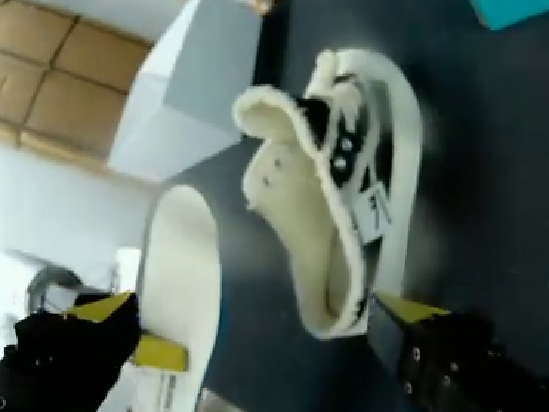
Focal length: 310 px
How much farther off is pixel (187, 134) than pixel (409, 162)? 0.244 m
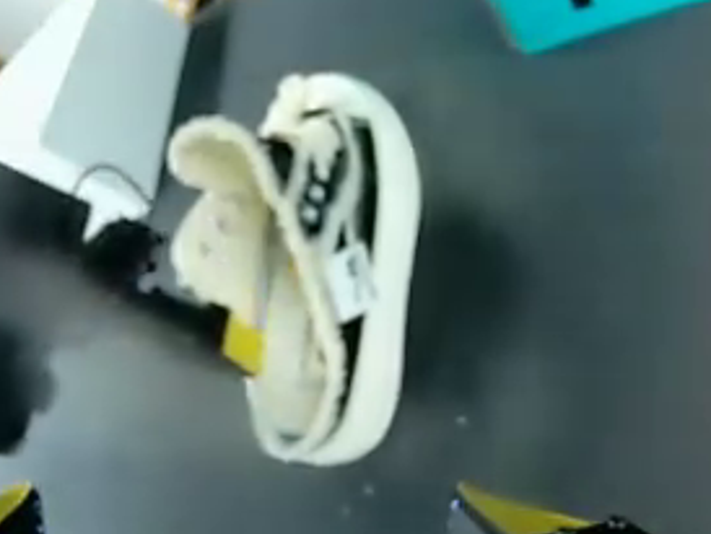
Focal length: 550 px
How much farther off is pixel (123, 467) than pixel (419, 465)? 0.127 m
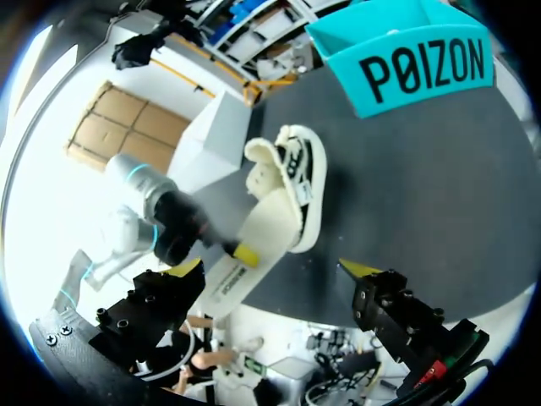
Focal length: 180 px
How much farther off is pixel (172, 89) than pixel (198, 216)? 1.249 m
